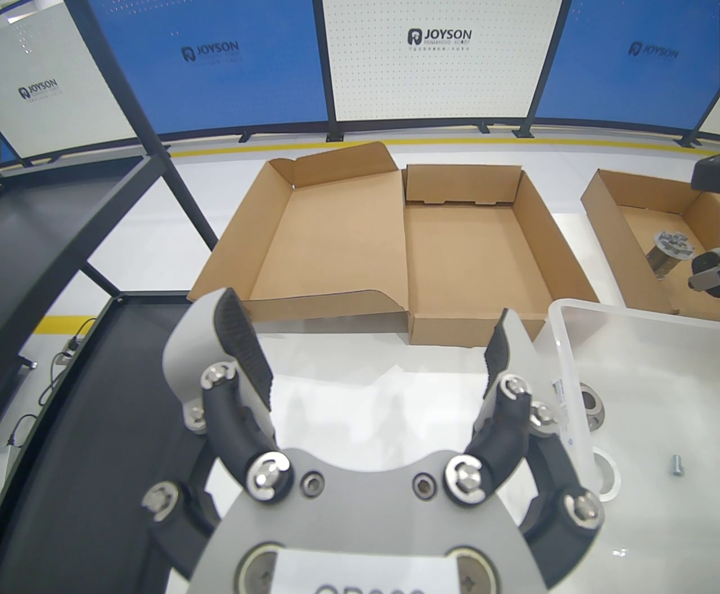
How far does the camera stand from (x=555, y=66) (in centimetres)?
147.4

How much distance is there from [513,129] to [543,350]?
2.24m

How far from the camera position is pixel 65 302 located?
1.02m

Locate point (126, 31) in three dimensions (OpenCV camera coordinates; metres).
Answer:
(-1.257, -1.451, 1.278)

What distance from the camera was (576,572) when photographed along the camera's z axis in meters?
0.20

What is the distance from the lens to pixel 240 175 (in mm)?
1556

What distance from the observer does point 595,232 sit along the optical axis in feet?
1.43

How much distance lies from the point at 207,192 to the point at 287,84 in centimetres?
80.5

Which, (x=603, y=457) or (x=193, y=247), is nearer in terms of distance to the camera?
(x=603, y=457)

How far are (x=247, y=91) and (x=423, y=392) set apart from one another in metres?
2.00

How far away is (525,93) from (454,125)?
46.2 centimetres

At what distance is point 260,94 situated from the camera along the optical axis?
5.191ft

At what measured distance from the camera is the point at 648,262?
1.039 feet

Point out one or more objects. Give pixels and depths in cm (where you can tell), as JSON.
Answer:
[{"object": "hub", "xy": [670, 247]}, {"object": "black rack", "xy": [67, 235], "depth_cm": 29.6}]

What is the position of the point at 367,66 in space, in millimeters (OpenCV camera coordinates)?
(59, -1351, 1505)

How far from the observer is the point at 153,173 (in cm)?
36.9

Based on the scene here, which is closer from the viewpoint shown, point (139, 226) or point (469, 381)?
point (469, 381)

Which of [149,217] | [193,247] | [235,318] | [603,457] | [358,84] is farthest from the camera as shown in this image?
[358,84]
